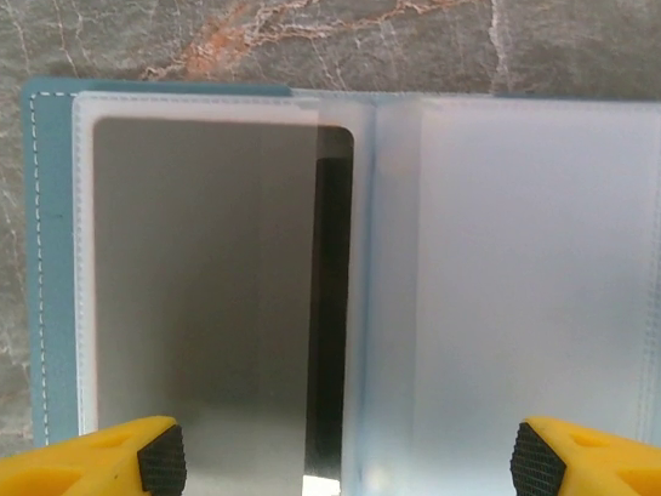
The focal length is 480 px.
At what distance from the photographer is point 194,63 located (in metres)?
0.107

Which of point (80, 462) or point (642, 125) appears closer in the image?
point (80, 462)

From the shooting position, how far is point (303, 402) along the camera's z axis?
0.338 ft

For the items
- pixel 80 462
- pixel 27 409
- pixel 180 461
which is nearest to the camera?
pixel 80 462

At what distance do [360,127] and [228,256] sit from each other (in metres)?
0.039

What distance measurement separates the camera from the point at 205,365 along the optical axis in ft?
0.338

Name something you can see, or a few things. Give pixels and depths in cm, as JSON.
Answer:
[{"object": "card", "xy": [201, 313], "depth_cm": 10.2}]

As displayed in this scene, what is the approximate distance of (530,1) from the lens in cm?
10.2

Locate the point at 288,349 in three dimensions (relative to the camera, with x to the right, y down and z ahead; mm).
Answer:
(-9, 22, 102)

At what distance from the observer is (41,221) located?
0.108 metres

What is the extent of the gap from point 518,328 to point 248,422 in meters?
0.062

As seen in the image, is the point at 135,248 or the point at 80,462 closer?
the point at 80,462

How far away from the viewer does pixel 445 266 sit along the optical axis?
0.323 feet

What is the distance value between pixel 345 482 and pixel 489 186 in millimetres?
72

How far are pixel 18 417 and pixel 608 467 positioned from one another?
12.7 centimetres

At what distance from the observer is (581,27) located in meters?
0.102

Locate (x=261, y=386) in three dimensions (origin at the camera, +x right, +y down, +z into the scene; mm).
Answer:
(-15, 30, 103)

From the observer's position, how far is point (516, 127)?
94 millimetres
